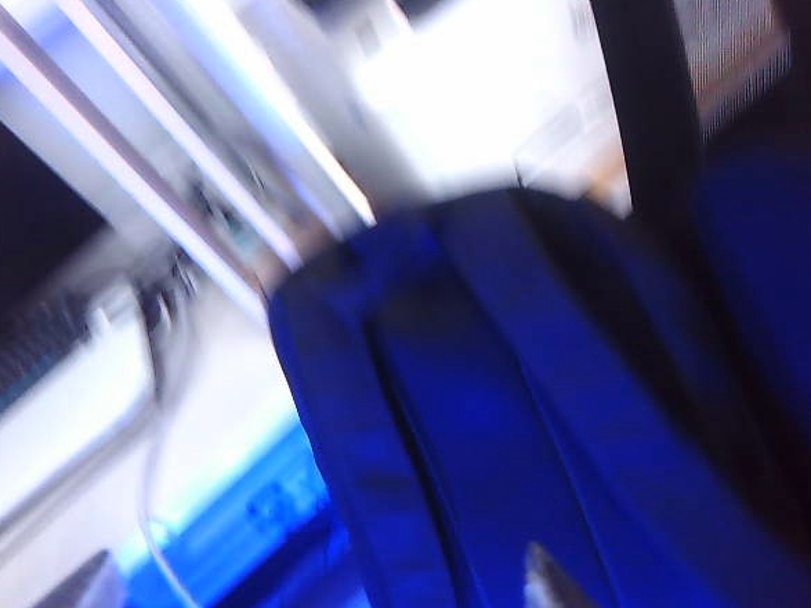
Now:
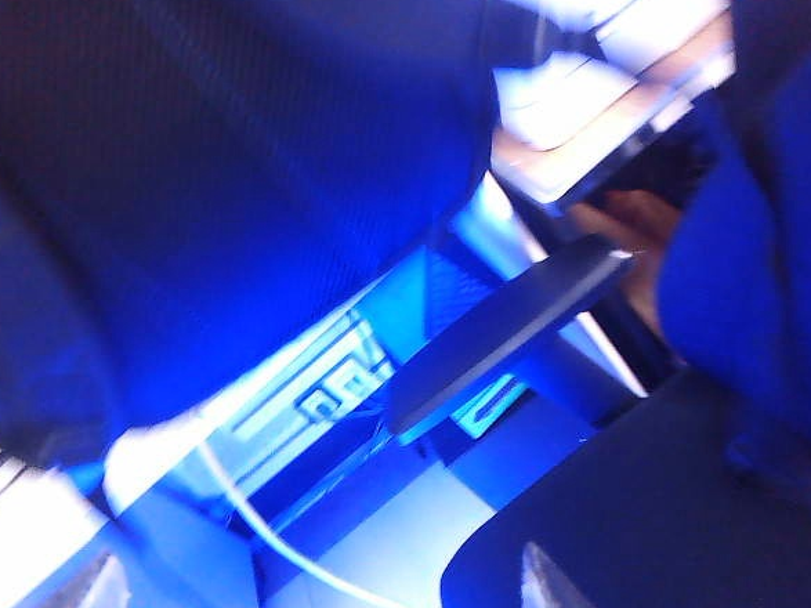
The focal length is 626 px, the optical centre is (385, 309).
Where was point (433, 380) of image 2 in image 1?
hidden
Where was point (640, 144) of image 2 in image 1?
hidden
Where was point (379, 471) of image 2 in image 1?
[335, 574]
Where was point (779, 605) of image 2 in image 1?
out of view
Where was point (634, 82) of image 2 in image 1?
hidden
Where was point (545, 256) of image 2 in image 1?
hidden
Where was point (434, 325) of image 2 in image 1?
hidden
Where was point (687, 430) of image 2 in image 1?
hidden
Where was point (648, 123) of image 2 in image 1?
hidden
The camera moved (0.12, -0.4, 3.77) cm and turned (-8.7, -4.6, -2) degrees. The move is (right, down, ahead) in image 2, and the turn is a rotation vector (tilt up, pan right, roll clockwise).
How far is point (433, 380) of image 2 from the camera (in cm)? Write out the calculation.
Same point in image 1: hidden, so can't triangulate
Depth by eye ≈ 55.7 cm
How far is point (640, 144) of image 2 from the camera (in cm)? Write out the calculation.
Same point in image 1: hidden, so can't triangulate
Depth by eye ≈ 54.2 cm
